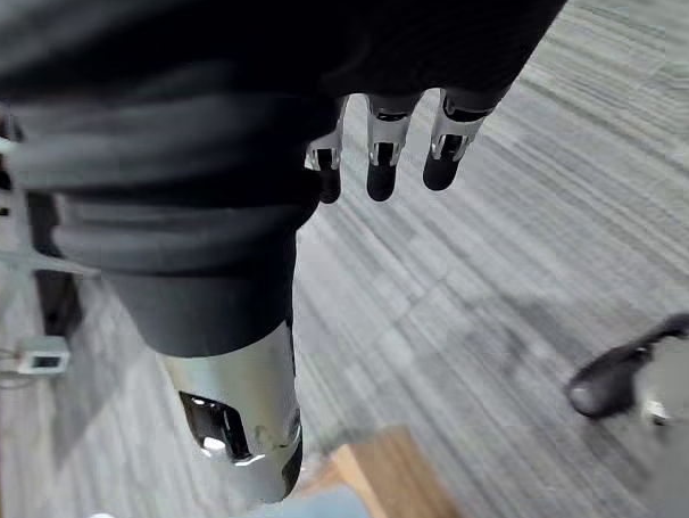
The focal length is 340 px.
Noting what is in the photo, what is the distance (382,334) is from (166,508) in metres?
0.787

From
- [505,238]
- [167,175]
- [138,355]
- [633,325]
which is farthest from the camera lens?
[138,355]

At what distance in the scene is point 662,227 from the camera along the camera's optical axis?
0.524 metres

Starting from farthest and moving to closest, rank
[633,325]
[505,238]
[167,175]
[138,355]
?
[138,355], [505,238], [633,325], [167,175]

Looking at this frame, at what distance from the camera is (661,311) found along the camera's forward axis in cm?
49.9

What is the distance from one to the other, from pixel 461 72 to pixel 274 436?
9.3 cm

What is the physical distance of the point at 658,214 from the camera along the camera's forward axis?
530 mm

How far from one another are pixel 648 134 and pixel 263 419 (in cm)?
72.3

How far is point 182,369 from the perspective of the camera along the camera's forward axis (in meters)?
0.065

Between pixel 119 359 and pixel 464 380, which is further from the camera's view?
pixel 119 359

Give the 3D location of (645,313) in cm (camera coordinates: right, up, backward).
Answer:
(42.8, -7.8, -50.7)

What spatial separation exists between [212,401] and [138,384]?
1227 mm

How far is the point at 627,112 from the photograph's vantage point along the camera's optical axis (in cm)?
58.0

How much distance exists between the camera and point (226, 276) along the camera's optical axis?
5.6 centimetres

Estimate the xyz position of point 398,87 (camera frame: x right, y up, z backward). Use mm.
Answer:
(12, 37, -77)

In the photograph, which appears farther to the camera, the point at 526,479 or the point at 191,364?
the point at 526,479

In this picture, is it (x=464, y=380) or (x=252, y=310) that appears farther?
(x=464, y=380)

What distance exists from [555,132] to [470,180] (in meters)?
0.152

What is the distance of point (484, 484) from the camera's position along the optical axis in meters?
0.541

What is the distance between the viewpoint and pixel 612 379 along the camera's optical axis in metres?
0.489

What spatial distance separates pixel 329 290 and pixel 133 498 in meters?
0.879

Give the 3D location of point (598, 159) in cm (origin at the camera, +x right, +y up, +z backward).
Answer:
(40.9, 15.9, -58.5)

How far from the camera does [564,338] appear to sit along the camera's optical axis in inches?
21.41
